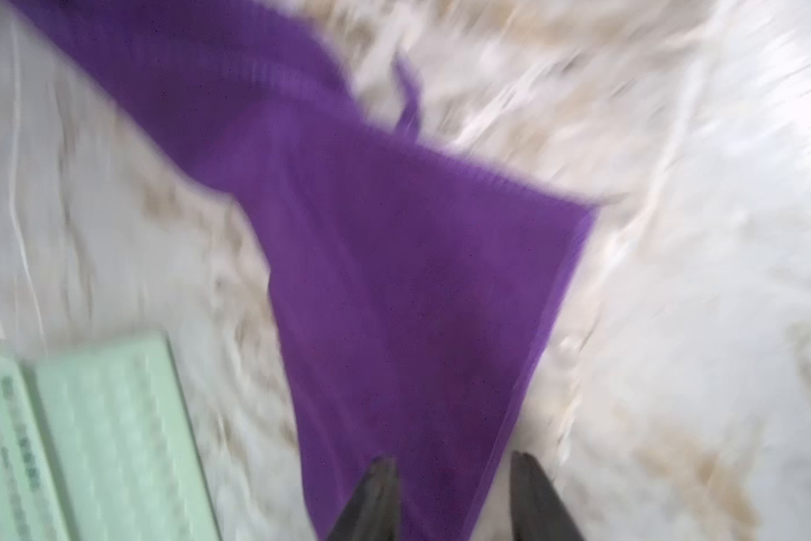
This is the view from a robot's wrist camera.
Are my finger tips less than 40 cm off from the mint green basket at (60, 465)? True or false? True
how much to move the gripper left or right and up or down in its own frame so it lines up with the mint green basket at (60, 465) 22.8 cm left, then 11.4 cm down
